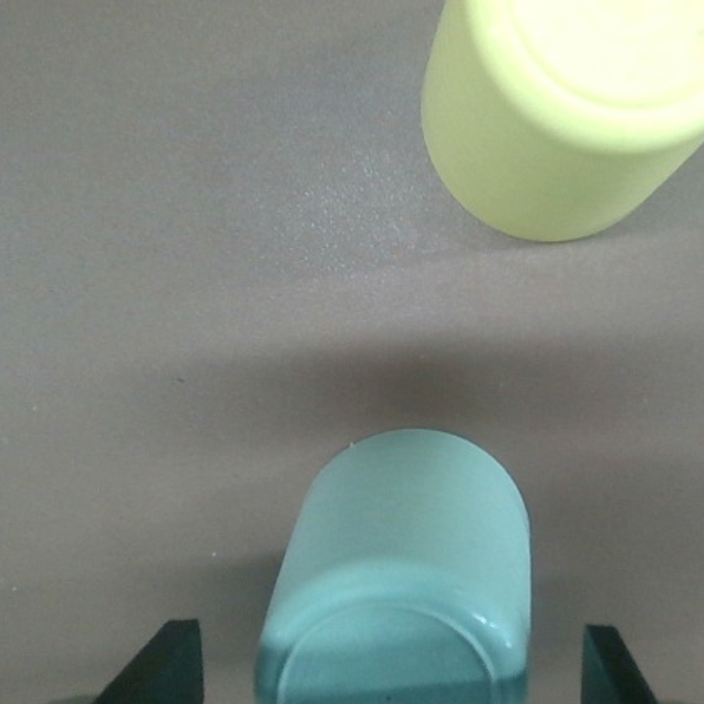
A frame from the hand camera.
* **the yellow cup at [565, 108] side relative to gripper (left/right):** right
